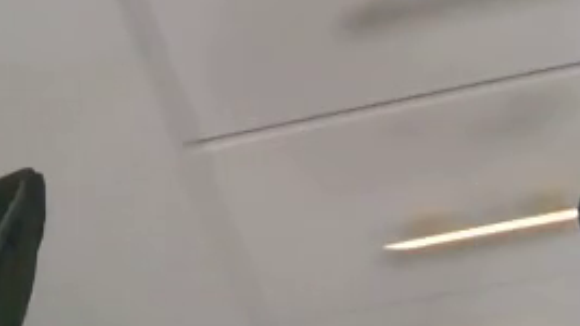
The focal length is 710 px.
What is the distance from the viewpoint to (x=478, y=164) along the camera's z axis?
510 millimetres

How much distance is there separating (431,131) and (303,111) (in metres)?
0.090

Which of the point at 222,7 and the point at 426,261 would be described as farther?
the point at 426,261

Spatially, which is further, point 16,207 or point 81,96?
point 81,96

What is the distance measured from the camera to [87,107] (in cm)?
44.5

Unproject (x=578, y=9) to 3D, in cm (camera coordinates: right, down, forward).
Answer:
(17.2, -9.1, 43.3)

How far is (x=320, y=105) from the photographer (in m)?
0.461

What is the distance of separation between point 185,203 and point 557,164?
0.883ft

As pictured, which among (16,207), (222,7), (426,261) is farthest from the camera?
(426,261)

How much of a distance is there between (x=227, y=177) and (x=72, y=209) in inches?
4.53

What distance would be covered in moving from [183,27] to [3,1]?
0.326 ft

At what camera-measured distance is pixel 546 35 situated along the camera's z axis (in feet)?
1.452

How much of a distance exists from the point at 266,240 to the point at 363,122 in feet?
0.423

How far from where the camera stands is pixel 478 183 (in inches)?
20.62

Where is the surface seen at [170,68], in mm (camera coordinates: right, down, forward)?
(-73, -57, 432)

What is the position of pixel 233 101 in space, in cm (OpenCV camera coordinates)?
(-3.6, -3.9, 45.3)

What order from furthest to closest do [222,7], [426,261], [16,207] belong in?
[426,261] → [222,7] → [16,207]

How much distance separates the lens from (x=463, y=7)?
1.391 ft

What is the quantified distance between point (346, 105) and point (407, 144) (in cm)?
5.7

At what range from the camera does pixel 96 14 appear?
1.320ft

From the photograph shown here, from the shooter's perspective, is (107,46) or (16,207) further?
(107,46)

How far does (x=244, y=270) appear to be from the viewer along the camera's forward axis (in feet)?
1.853

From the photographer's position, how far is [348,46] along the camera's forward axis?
0.434 metres
